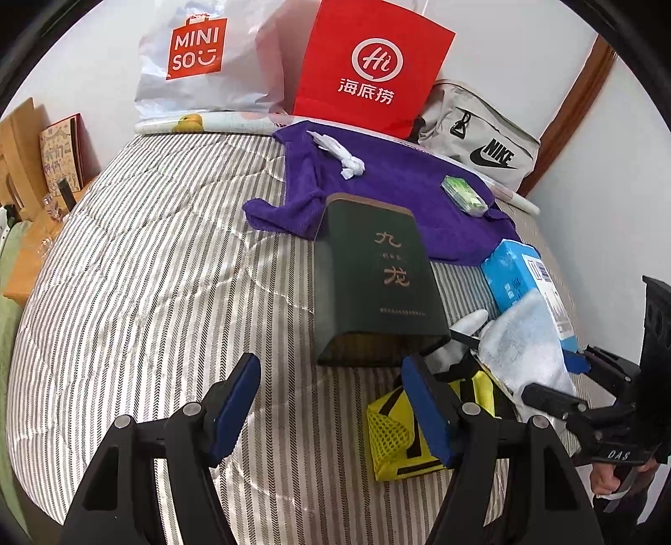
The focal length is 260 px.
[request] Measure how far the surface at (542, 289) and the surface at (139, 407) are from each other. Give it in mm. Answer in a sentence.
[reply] The direct distance between the surface at (542, 289) and the surface at (139, 407) works out to 396 millimetres.
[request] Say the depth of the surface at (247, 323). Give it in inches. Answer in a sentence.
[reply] The surface at (247, 323) has a depth from the camera of 7.2 inches.
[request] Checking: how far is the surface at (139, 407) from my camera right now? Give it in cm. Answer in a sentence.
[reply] Relative to the camera, the surface at (139, 407) sits at a depth of 12.6 centimetres.
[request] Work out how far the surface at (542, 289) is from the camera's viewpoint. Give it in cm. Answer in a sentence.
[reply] The camera sees the surface at (542, 289) at a depth of 22.3 centimetres.
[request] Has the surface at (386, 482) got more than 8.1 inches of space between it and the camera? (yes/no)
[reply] no
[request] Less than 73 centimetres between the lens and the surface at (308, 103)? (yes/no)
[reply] yes
